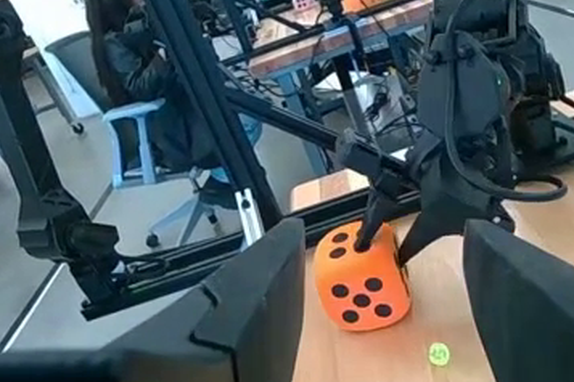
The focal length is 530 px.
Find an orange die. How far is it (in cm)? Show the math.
Position in the image: (360, 283)
Opposite edges: (347, 223), (372, 329)
Apparent size = sqrt((372 - 347)^2 + (329 - 223)^2) = 109 px
Physical size ≈ 10.6 cm
Depth = focal length * physical size / apparent size = 530 * 10.6 / 109 = 51.5 cm
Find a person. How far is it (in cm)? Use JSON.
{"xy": [137, 45], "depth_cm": 205.9}
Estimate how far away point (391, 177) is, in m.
0.49
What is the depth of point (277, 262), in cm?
8.3
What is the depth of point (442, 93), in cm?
41.4
